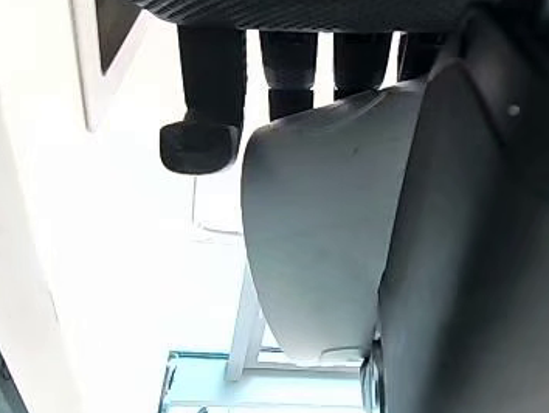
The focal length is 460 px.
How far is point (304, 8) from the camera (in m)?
0.078
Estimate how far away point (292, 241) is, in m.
0.108
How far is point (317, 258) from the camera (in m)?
0.108
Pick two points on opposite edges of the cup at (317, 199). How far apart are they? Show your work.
Actual size ≈ 6.7 cm
Edges: (284, 352), (339, 102)
Size in pixels = √((339 - 284)² + (352 - 102)²) = 256 px
